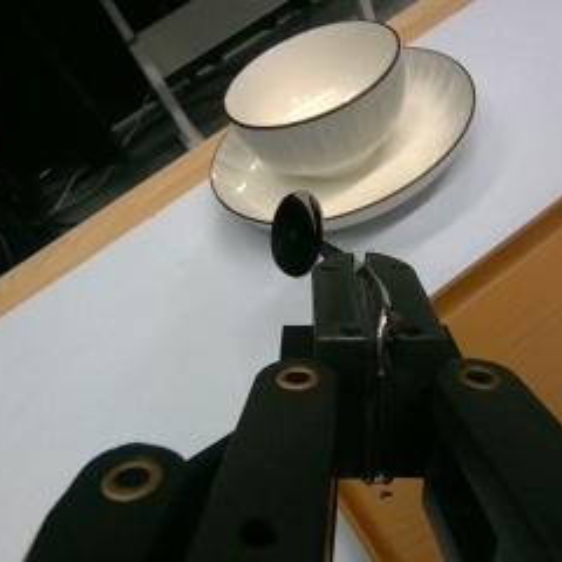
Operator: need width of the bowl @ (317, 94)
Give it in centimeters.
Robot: 9.7
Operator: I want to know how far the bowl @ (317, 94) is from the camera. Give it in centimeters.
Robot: 35.4
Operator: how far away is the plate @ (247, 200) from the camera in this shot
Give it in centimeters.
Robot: 33.3
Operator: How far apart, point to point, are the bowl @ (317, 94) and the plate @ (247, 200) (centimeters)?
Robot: 9.2
